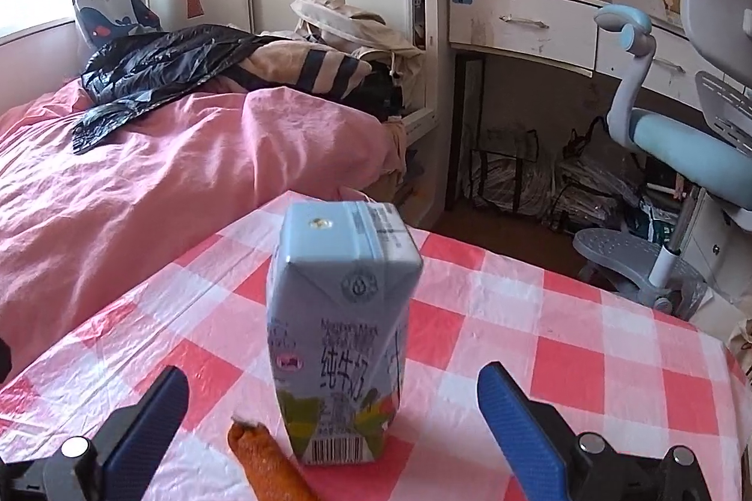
<question>Can I get the width of the milk carton near [342, 340]?</question>
<answer>5.2 centimeters, roughly.</answer>
<question>Straight-line distance, the peel near [288, 496] to the milk carton near [342, 340]?</question>
<answer>It's about 8.5 centimeters.</answer>
